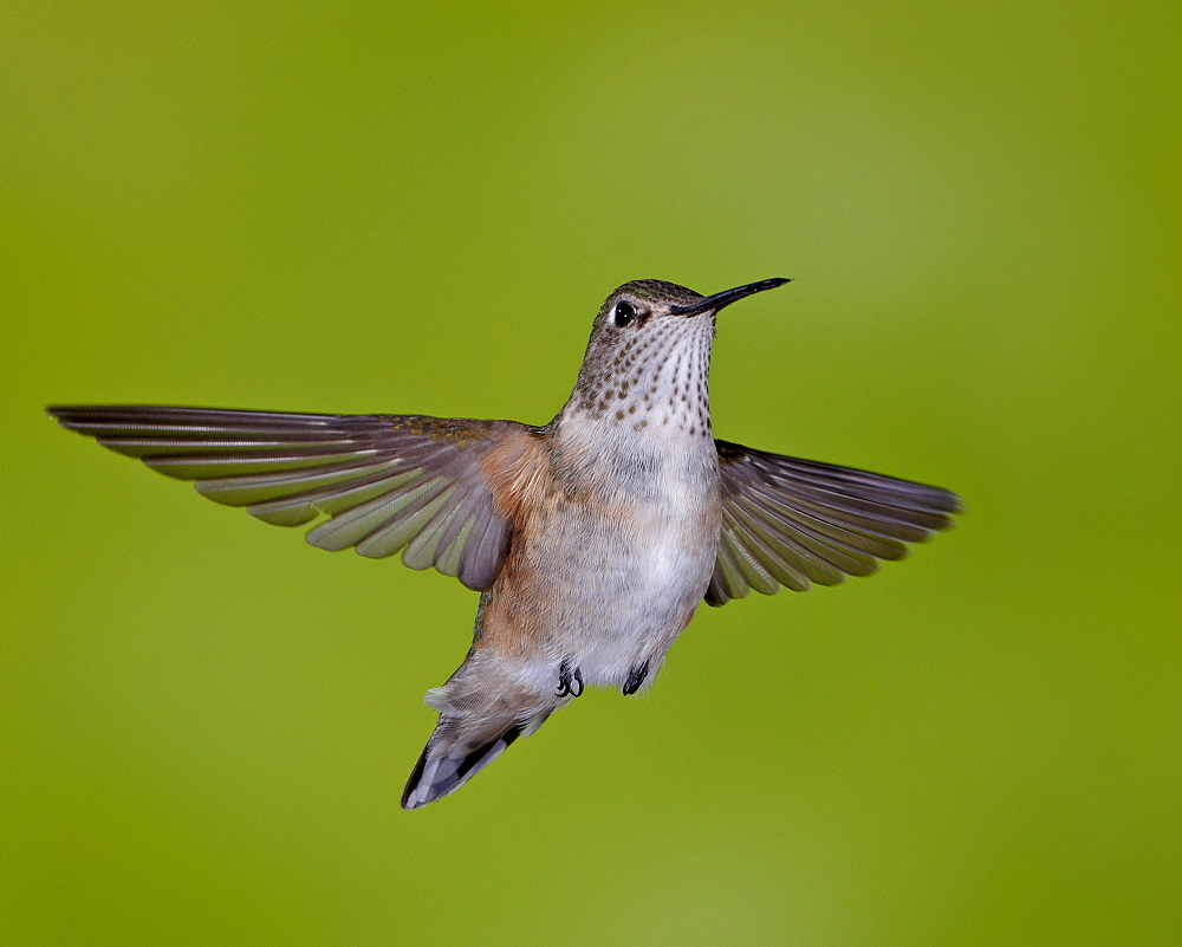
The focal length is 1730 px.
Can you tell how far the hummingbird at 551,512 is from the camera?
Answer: About 6.8 inches
